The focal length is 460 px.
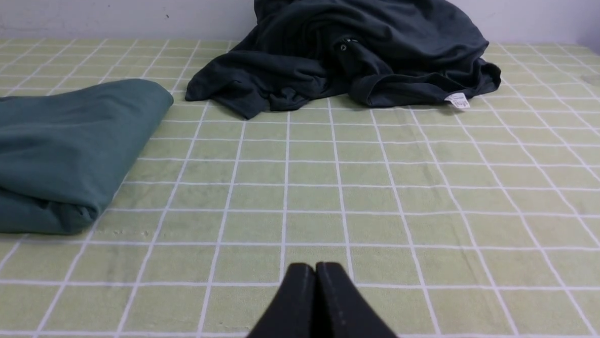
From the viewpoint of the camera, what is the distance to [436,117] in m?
0.53

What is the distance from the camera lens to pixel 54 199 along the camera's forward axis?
331mm

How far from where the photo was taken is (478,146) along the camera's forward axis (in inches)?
18.65

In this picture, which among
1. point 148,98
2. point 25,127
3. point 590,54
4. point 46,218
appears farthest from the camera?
point 590,54

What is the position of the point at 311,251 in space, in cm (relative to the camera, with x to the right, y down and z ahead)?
(0.8, 6.0, 33.4)

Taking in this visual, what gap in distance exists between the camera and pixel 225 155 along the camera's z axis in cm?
44.2

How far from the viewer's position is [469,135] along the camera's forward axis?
0.49 meters

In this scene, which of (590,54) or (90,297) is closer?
(90,297)

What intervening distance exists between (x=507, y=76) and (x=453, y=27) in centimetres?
11.2

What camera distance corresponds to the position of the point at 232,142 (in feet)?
1.52

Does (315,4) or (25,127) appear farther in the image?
(315,4)

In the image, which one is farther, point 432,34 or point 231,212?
point 432,34

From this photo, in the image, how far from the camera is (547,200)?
39.8 centimetres

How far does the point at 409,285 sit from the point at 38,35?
71.9 centimetres

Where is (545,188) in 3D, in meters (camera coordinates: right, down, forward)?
(0.220, 0.017, 0.413)

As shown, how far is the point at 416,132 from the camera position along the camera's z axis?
49.6 cm

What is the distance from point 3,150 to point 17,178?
46mm

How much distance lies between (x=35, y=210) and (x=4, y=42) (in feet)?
1.74

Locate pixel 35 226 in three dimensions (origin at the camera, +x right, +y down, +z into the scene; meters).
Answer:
(-0.192, 0.042, 0.336)

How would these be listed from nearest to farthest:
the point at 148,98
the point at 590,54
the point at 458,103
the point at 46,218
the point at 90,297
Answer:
the point at 90,297, the point at 46,218, the point at 148,98, the point at 458,103, the point at 590,54

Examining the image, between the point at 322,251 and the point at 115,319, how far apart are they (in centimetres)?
14.3

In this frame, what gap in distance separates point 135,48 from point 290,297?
69.1 centimetres

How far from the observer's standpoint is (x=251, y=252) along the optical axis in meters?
0.33
